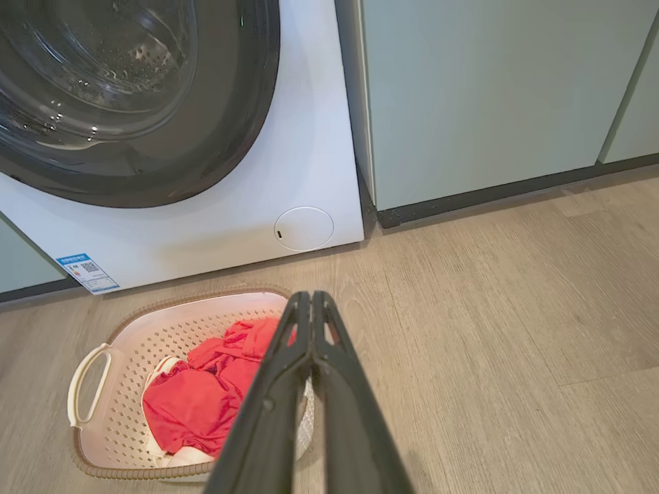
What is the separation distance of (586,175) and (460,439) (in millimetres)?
572

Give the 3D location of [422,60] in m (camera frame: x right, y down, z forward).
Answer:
(0.129, -0.260, 0.476)

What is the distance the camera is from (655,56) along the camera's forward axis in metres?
0.529

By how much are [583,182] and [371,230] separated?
0.466 m

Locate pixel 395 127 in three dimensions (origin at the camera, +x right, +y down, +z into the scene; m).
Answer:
(0.102, -0.188, 0.541)

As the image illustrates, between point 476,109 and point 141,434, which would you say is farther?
point 476,109

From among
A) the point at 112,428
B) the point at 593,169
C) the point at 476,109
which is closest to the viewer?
the point at 112,428

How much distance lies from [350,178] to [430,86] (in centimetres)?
18.3

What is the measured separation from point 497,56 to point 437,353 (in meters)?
0.447

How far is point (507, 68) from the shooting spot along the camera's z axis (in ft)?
1.659

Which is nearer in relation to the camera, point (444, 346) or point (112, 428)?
point (112, 428)

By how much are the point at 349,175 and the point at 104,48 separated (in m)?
0.389

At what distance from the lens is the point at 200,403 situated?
1.509 feet

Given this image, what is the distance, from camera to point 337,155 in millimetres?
547

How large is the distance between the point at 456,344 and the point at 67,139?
2.185 feet

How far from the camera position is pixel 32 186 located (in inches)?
18.71

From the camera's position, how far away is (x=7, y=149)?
44.0 centimetres

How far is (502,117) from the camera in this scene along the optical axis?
560 mm

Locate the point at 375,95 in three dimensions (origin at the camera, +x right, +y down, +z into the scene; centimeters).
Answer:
(6.6, -22.2, 50.0)

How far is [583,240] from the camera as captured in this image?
642 millimetres

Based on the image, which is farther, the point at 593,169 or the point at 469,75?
the point at 593,169

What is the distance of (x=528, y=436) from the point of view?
1.450ft

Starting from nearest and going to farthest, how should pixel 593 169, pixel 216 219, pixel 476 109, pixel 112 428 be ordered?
pixel 112 428, pixel 476 109, pixel 216 219, pixel 593 169
